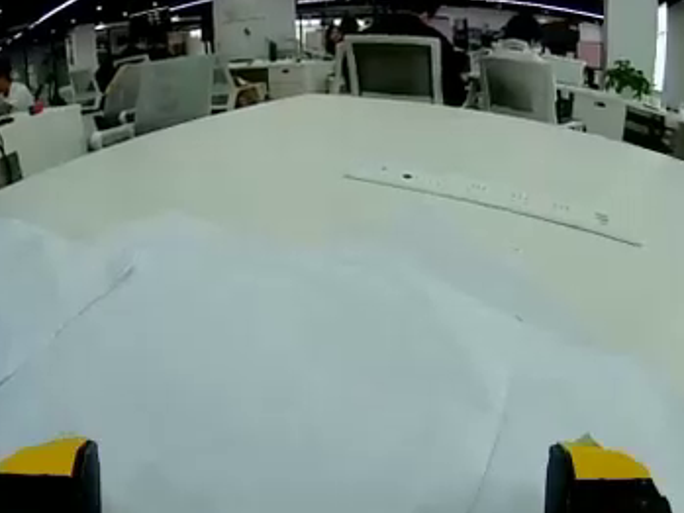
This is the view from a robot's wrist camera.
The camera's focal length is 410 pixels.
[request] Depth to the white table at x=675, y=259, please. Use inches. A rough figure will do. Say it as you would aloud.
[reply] ten inches
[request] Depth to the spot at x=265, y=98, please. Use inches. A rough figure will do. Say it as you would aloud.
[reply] one hundred thirty-five inches
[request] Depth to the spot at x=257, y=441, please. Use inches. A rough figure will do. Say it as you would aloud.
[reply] six inches
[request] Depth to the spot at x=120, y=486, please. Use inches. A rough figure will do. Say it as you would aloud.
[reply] five inches
